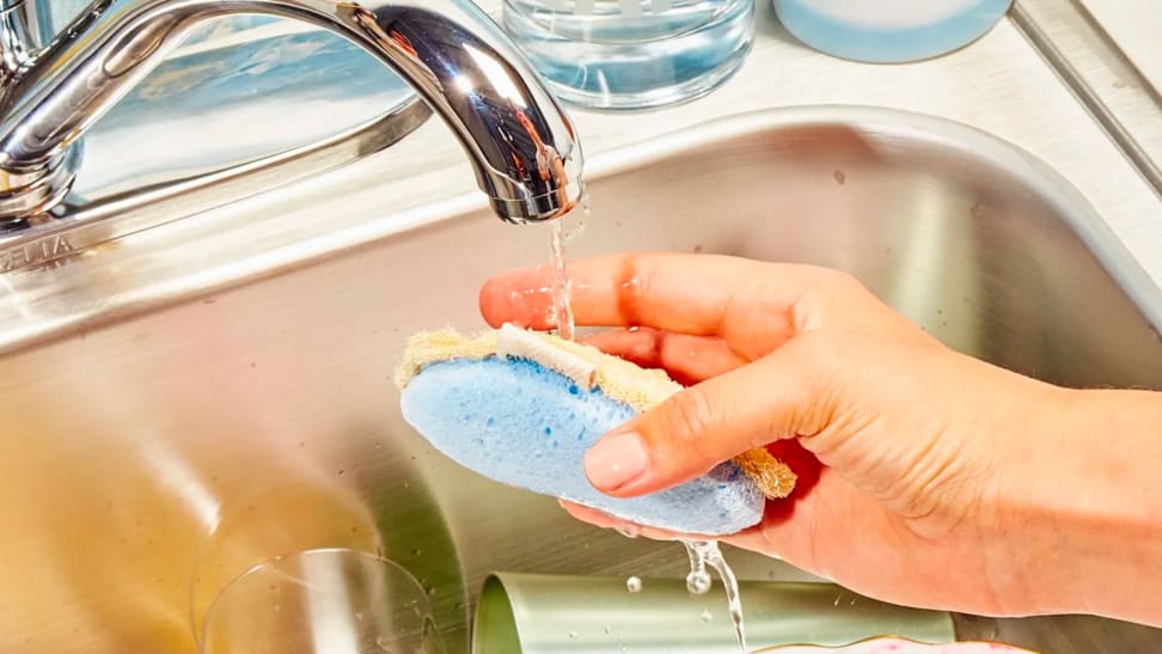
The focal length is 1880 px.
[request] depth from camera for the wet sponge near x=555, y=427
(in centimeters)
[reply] Somewhere near 52.2 cm.
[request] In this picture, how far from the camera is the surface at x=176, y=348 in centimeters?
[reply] Approximately 57.5 cm.
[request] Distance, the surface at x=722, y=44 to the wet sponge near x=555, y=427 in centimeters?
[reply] That's roughly 16.3 cm.
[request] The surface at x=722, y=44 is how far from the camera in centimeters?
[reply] Its depth is about 61.7 cm.
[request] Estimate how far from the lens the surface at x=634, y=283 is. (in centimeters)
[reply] I'd estimate 58.9 cm.
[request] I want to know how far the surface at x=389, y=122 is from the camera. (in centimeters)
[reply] Looks like 60.5 cm.
